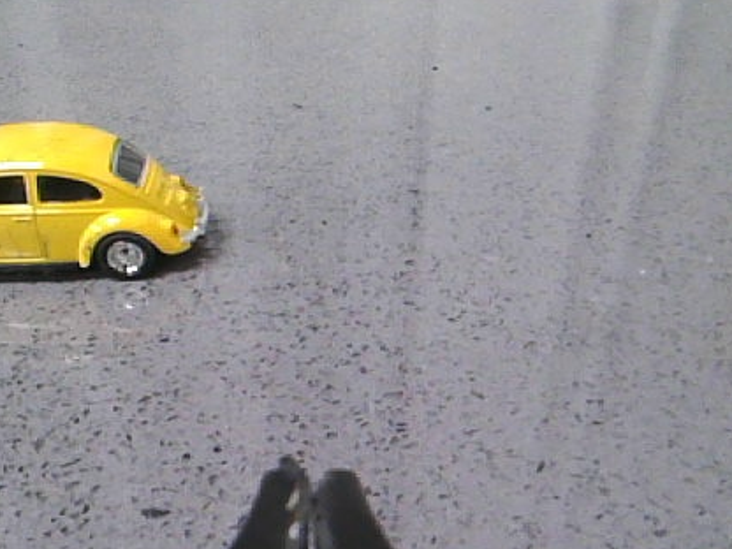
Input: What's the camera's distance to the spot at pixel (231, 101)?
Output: 41.5 centimetres
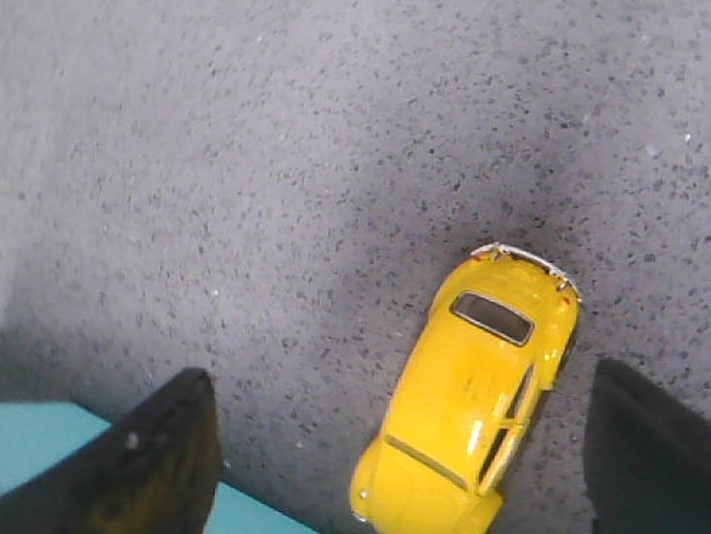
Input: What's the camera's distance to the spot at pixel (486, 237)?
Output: 25.0 centimetres
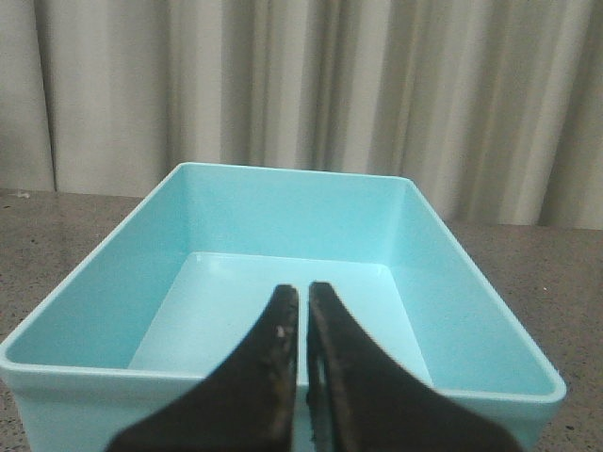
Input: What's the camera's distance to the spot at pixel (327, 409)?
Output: 6.9 centimetres
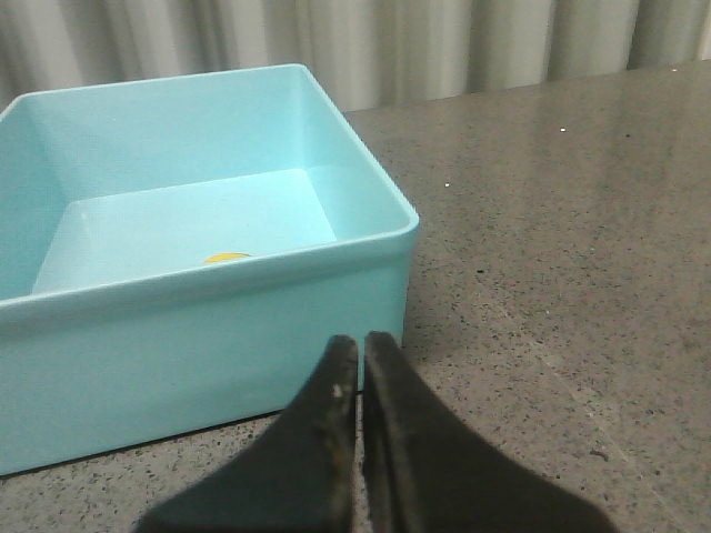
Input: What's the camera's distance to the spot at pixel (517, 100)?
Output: 72.2 centimetres
